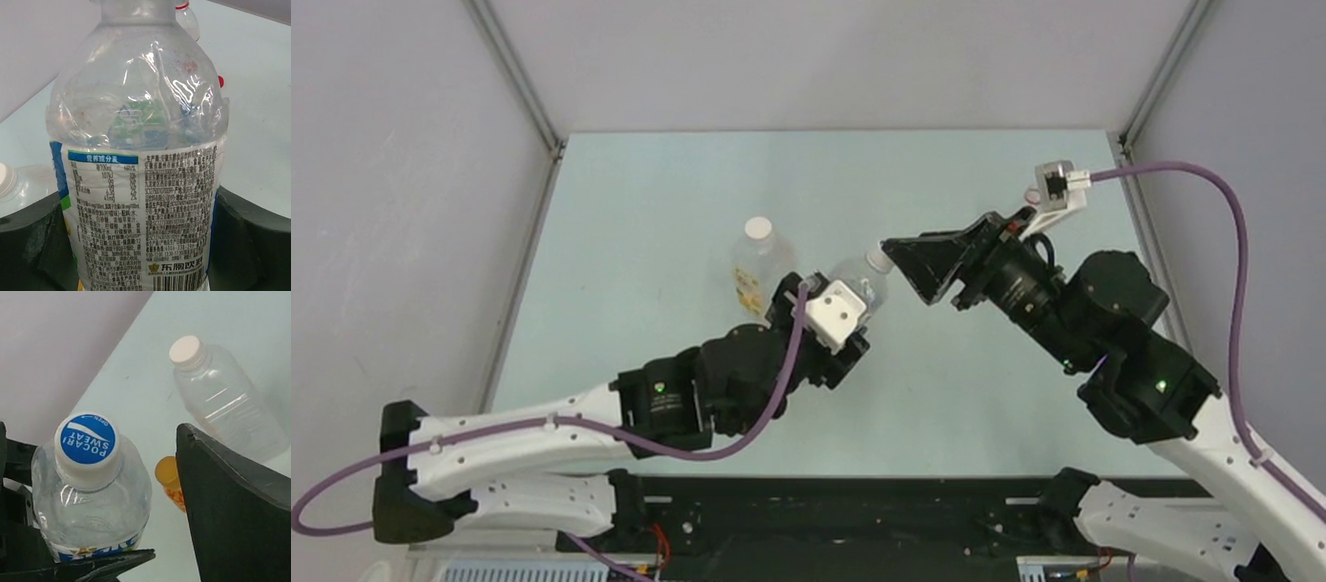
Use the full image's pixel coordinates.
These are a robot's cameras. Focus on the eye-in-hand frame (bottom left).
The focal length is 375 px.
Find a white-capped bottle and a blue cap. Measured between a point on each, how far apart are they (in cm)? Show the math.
White-capped bottle: pixel (227, 402), depth ≈ 43.6 cm
Blue cap: pixel (87, 438), depth ≈ 18.0 cm
Gap in the image plane ≈ 16.1 cm
Depth gap = 43.6 − 18.0 = 25.6 cm
Total distance = √(gap in the image plane² + depth gap²) = √(16.1² + 25.6²) = 30.2 cm
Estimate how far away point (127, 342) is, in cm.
91.2
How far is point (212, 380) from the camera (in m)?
0.427
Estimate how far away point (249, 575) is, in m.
0.080
